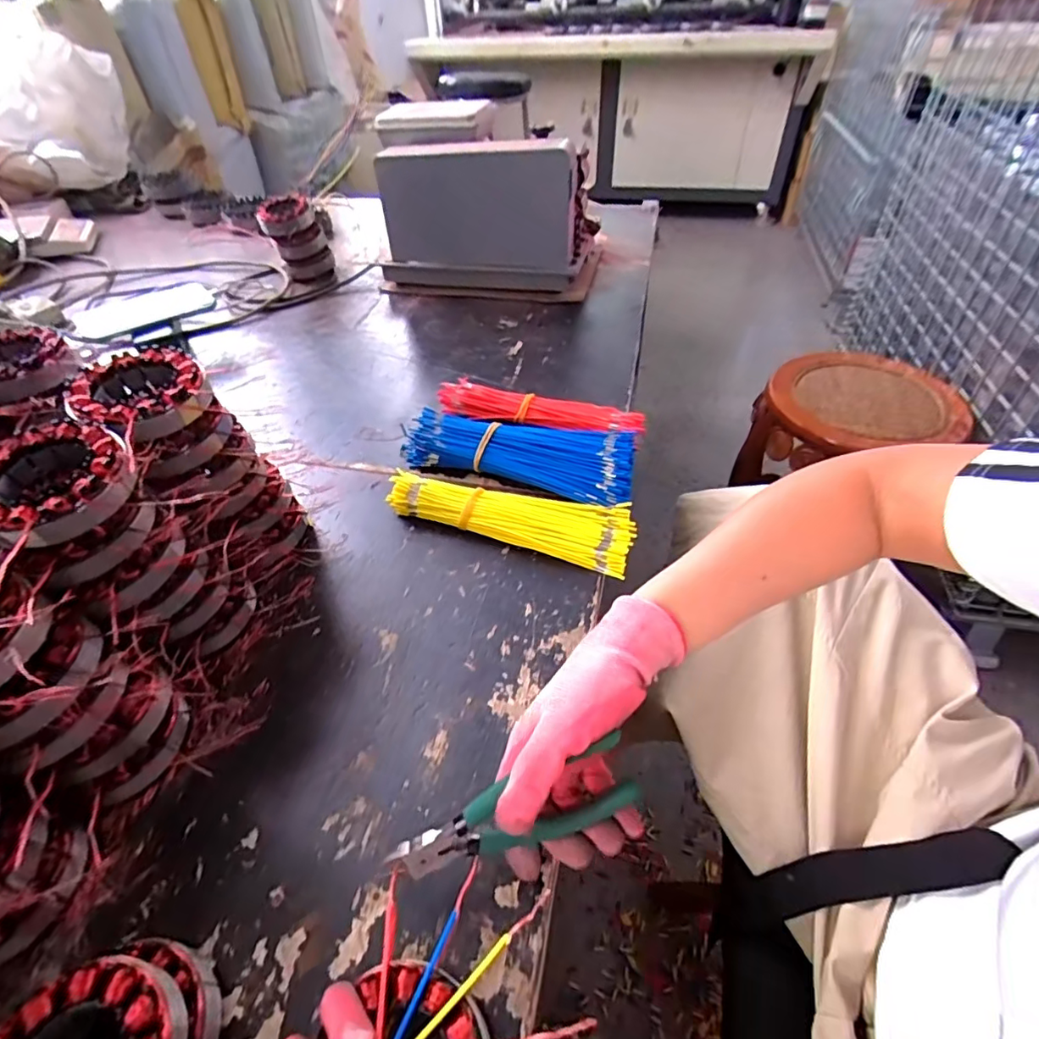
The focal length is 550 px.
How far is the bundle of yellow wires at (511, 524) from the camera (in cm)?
53.1
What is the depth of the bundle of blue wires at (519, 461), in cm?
59.0
